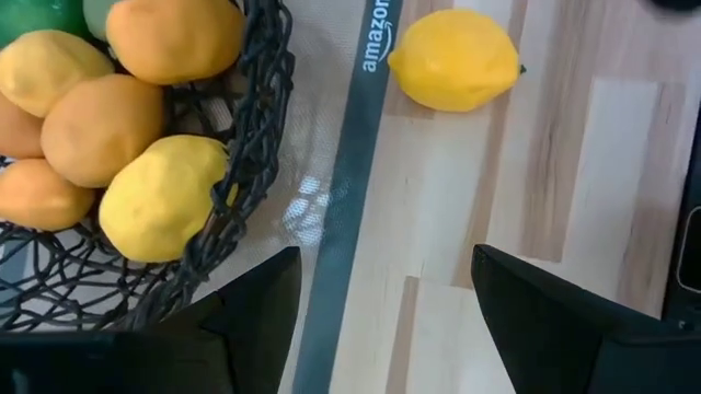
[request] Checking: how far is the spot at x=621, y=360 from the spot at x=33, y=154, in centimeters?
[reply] roughly 32.6 centimeters
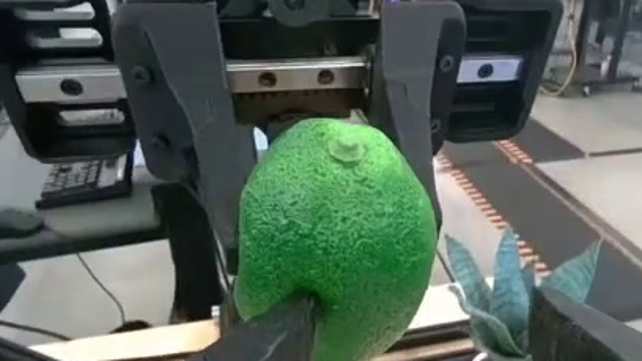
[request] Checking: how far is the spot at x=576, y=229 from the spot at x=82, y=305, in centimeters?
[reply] roughly 230.4 centimeters
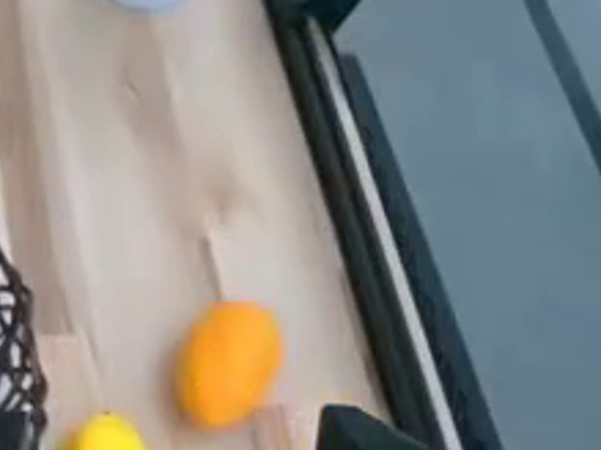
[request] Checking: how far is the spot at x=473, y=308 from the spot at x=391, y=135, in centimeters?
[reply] roughly 39.1 centimeters
